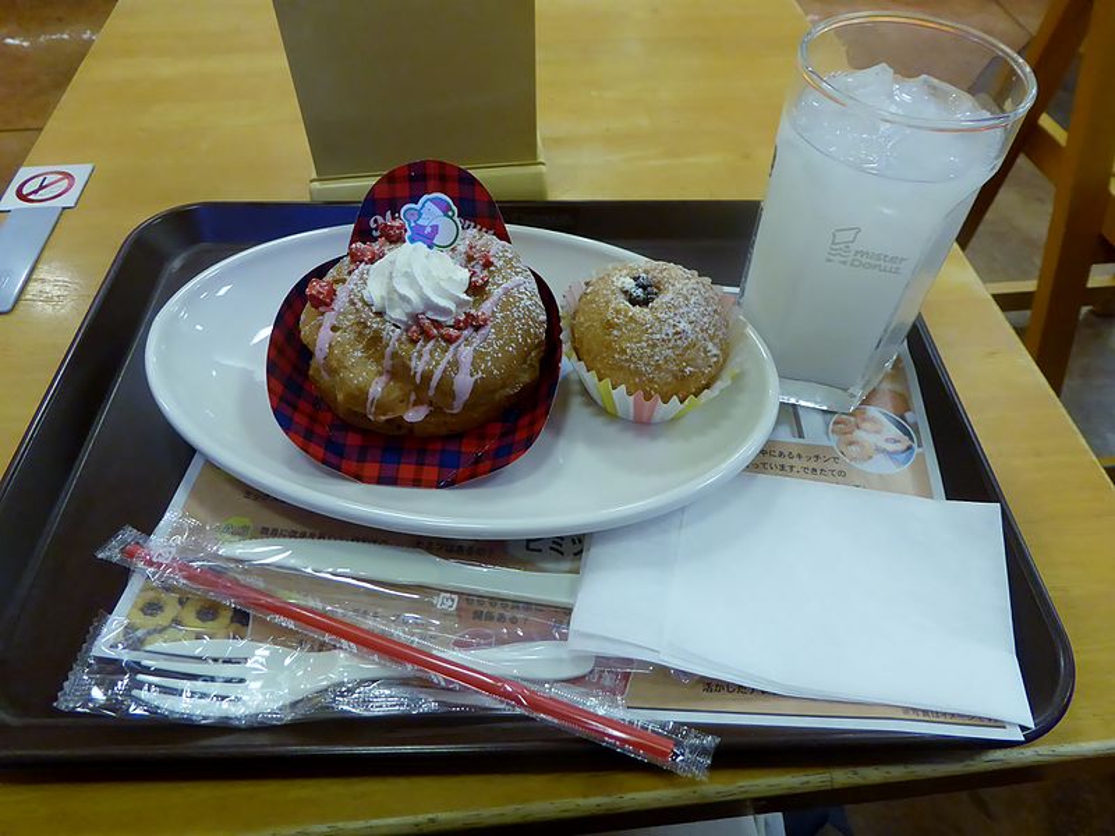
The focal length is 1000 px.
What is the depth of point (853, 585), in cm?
34.0
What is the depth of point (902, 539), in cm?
35.3
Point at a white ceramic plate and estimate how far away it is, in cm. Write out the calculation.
Position in the image: (491, 505)
Opposite edges: (151, 360), (742, 466)
Size in the image = √((742 − 151)² + (466 − 360)²) = 600 px
Physical size ≈ 22.3 cm
Depth = focal length × physical size / size in the image = 1000 × 22.3 / 600 = 37.2 cm
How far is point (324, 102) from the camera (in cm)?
44.2
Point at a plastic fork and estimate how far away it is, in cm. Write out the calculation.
Position in the image: (305, 673)
Opposite edges: (138, 677), (594, 661)
Size in the image = √((594 − 138)² + (677 − 661)²) = 456 px
Physical size ≈ 14.5 cm
Depth = focal length × physical size / size in the image = 1000 × 14.5 / 456 = 31.8 cm
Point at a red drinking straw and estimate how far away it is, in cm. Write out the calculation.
Position in the image: (418, 656)
Opposite edges: (121, 552), (678, 753)
Size in the image = √((678 − 121)² + (753 − 552)²) = 592 px
Physical size ≈ 18.8 cm
Depth = focal length × physical size / size in the image = 1000 × 18.8 / 592 = 31.8 cm
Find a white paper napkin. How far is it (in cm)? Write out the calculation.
Position in the image: (813, 595)
Opposite edges: (583, 574), (1009, 616)
Size in the image = √((1009 − 583)² + (616 − 574)²) = 428 px
Physical size ≈ 14.4 cm
Depth = focal length × physical size / size in the image = 1000 × 14.4 / 428 = 33.6 cm
